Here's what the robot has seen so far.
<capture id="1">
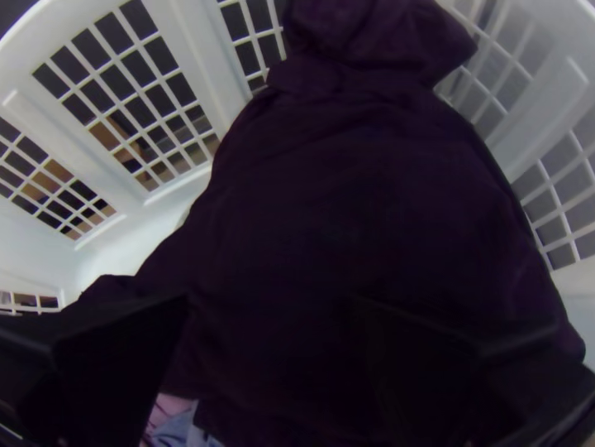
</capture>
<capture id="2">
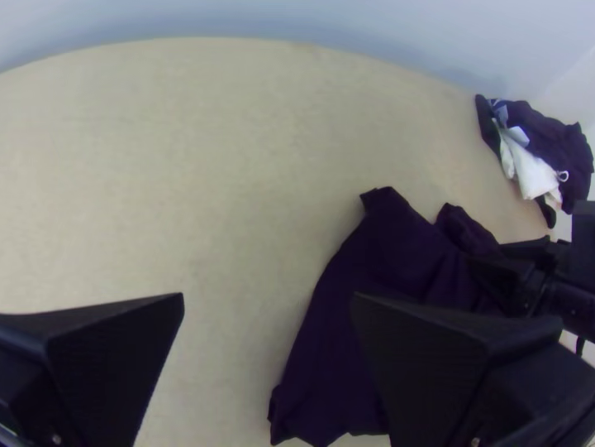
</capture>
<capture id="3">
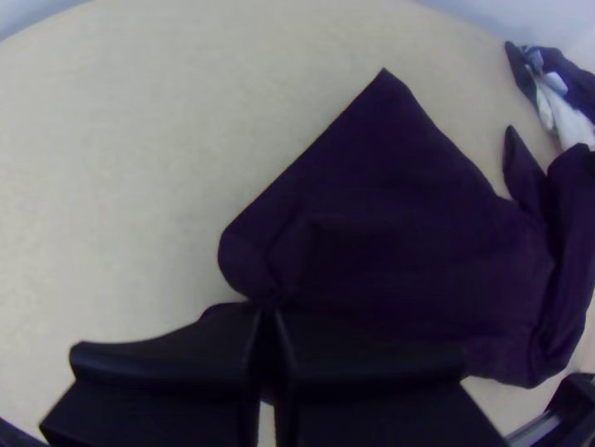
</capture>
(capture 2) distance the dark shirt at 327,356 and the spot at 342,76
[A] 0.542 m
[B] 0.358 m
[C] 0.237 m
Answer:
B
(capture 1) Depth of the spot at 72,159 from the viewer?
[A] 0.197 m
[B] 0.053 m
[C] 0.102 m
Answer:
A
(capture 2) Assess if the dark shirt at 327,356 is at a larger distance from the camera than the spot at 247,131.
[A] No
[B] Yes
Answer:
A
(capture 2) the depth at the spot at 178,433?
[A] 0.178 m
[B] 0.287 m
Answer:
A
